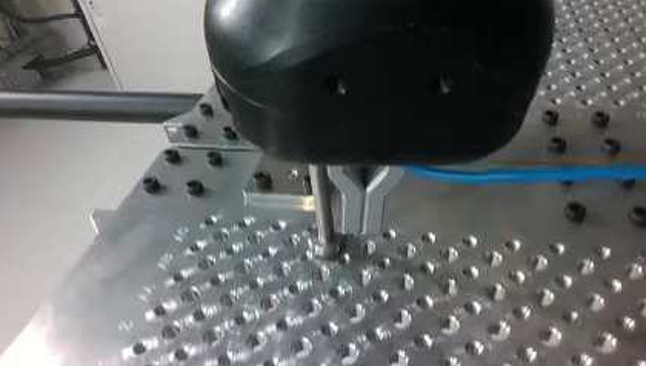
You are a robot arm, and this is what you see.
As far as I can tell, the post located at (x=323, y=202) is 217 millimetres from the camera.
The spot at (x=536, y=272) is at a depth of 215 millimetres.
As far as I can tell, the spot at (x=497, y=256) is 225 millimetres from the camera.
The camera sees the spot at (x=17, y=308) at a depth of 1149 millimetres.
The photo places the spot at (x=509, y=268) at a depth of 218 millimetres.
